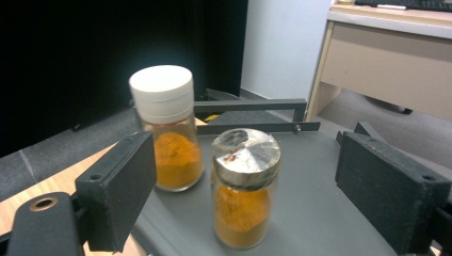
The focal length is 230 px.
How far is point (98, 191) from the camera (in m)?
0.063
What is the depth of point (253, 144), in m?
0.192
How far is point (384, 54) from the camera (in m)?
1.228
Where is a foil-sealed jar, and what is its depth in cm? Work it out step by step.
Location: (245, 148)
Edge pixels: (212, 187), (276, 189)
Size in pixels = sqrt((276 - 212)^2 + (189 - 187)^2) = 64 px
Physical size: about 5.3 cm
Depth = focal length * physical size / size in pixels = 230 * 5.3 / 64 = 19.0 cm
